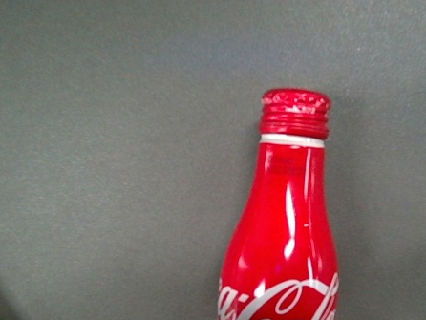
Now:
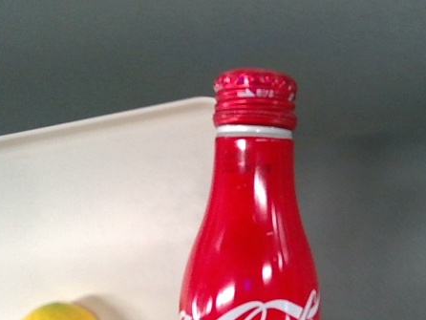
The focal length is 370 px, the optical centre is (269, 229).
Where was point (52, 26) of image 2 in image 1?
out of view
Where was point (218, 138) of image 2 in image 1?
moved
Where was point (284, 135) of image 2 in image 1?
moved
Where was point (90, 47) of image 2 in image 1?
out of view
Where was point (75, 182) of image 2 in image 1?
out of view
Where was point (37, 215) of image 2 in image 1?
out of view
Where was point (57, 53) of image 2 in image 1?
out of view
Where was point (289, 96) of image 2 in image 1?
moved
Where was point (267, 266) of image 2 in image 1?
moved
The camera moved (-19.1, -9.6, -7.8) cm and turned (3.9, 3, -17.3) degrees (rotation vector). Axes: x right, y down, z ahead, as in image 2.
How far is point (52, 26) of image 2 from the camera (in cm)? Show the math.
Match in image 1: out of view, so can't triangulate
Depth by eye ≈ 24.3 cm
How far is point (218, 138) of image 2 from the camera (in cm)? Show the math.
Match in image 1: it moved, so can't triangulate
Depth by eye ≈ 11.5 cm
